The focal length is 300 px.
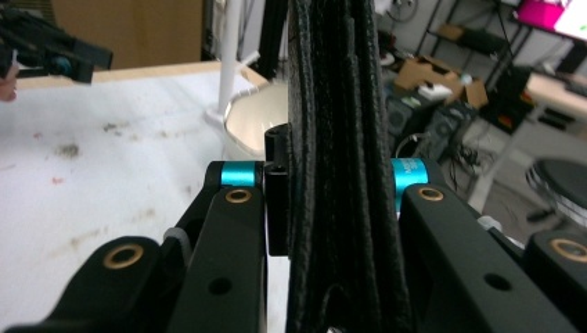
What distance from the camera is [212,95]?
1.802 ft

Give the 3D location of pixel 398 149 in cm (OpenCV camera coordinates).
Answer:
(55.2, -8.9, 158.5)

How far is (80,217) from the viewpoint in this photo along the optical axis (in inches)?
11.61

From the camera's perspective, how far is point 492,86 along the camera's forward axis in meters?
2.454

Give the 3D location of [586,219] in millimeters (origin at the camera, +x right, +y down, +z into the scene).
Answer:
(731, 134, 747)

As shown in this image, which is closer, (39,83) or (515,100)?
(39,83)

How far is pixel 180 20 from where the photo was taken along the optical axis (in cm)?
159.8

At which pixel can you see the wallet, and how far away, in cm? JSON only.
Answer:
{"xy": [339, 139], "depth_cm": 7.0}

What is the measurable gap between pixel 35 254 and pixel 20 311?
5.1 cm

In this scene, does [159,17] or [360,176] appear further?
[159,17]

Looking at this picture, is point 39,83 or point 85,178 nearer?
point 85,178

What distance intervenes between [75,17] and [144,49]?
0.321 metres

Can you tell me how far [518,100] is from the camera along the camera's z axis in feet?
7.381

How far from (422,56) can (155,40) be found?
7.393ft

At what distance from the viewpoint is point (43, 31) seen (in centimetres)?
32.0

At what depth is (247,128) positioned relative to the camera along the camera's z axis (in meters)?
0.350

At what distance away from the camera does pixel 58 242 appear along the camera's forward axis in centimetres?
27.0

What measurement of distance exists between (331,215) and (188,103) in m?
0.492
